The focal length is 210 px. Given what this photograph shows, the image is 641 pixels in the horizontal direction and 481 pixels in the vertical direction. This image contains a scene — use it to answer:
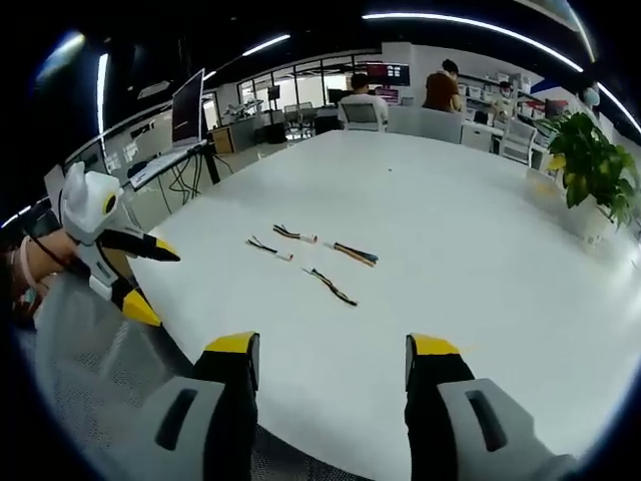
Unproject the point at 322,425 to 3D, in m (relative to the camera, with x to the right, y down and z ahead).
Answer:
(-0.005, 0.155, 0.131)

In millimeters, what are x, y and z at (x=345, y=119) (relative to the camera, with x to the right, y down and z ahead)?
(205, -1464, 2165)

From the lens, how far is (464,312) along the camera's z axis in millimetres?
199

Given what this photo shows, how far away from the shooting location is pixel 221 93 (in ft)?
14.019

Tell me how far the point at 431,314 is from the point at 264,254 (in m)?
0.246

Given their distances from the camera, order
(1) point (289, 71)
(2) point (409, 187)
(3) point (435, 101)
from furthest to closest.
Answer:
(1) point (289, 71)
(3) point (435, 101)
(2) point (409, 187)

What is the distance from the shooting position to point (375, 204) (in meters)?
0.396

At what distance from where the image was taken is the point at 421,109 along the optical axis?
95.8cm

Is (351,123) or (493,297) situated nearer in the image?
(493,297)

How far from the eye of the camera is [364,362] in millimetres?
177

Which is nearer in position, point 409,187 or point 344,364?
point 344,364

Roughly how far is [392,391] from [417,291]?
0.124 metres

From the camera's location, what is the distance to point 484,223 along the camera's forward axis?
1.052 ft

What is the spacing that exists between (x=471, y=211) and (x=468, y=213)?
0.015m

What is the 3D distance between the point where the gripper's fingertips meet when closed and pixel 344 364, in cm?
7.7

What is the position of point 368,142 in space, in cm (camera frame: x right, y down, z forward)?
(17.1, -42.8, 80.6)

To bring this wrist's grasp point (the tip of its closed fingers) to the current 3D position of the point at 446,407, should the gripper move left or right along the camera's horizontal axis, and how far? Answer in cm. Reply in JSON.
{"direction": "right", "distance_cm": 2.5}

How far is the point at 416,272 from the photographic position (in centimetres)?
25.7

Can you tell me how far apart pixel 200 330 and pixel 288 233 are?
203 millimetres

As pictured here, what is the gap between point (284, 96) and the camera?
192.21 inches

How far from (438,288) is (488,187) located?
0.423m

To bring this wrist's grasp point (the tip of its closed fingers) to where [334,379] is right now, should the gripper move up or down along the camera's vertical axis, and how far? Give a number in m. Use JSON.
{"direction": "down", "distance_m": 0.069}

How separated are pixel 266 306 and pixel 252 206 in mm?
273

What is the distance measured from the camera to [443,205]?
377 mm

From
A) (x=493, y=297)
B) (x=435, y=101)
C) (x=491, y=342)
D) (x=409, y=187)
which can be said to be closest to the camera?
(x=491, y=342)

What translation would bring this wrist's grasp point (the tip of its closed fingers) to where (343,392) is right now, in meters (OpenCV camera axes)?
(0.003, 0.077, 0.028)
